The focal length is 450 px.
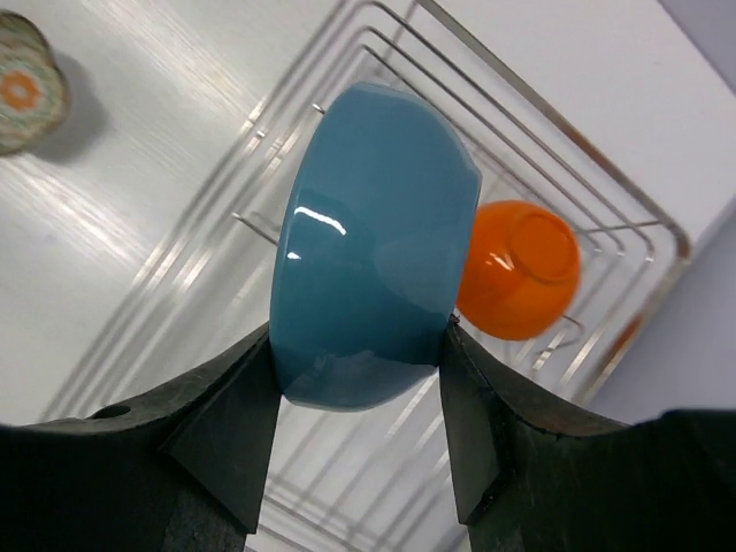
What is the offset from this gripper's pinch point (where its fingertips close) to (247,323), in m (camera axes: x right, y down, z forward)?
(-0.108, 0.025, 0.247)

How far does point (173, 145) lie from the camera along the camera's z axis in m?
0.370

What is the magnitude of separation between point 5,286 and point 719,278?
659mm

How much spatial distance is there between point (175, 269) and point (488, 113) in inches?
11.97

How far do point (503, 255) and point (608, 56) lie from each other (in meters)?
0.245

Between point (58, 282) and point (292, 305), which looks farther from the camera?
point (58, 282)

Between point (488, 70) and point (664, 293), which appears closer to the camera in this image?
point (664, 293)

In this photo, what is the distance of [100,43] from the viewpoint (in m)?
0.353

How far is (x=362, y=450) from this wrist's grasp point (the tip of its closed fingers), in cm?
31.5

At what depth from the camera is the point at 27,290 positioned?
1.210 ft

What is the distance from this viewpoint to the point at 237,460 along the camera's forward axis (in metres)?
0.099

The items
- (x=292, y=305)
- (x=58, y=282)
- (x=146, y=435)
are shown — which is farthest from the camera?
(x=58, y=282)

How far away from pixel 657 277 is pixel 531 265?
0.209 metres

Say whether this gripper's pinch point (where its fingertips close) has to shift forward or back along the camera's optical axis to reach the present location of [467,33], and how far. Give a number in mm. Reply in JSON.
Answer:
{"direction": "forward", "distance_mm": 141}

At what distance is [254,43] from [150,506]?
38.3 centimetres

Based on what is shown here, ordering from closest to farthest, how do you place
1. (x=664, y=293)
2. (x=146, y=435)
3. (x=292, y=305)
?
(x=146, y=435), (x=292, y=305), (x=664, y=293)

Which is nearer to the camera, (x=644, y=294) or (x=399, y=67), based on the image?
(x=399, y=67)

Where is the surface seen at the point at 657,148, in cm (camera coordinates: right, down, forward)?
(27.1, -12.1, 43.3)

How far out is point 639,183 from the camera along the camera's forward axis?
0.433 meters

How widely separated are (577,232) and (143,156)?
15.22 inches

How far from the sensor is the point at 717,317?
43.4 centimetres

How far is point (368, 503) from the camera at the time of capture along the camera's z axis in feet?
1.428

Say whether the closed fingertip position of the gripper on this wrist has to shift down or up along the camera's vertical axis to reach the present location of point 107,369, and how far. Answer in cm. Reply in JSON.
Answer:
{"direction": "down", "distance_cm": 6.4}

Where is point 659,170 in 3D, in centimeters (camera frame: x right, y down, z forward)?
(27.5, -10.0, 43.5)

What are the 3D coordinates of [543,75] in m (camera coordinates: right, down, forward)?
(0.150, -0.180, 0.406)

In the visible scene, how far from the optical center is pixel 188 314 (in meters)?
0.389

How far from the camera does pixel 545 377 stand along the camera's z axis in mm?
436
